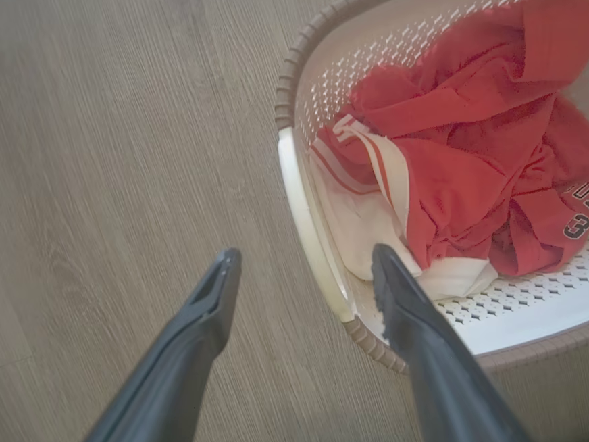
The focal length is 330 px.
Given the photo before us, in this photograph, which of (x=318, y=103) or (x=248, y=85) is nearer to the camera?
(x=318, y=103)

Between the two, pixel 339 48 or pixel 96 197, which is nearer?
pixel 339 48

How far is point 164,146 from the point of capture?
14.37 inches

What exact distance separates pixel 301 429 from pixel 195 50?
0.434m

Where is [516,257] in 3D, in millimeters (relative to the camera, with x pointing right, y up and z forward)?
(181, -30, 257)

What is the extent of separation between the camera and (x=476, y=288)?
0.871 ft

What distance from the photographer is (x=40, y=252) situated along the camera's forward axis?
14.93 inches

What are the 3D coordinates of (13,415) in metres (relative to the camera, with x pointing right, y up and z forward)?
(-0.327, -0.227, 0.393)

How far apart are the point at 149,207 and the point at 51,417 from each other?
271 mm

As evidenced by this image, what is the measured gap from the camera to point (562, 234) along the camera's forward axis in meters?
0.250

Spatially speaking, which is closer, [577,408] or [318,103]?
[318,103]

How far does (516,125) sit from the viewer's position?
10.16 inches

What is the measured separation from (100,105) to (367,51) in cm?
29.7

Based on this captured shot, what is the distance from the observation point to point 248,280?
36.6cm

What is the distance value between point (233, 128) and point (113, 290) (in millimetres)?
223

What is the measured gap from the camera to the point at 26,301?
383mm

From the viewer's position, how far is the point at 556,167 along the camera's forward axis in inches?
10.91

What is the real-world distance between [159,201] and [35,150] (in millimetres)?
151

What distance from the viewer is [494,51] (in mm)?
236

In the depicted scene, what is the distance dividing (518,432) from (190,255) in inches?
13.81

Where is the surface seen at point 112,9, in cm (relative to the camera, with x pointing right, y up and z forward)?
(-20.0, 23.2, 36.1)
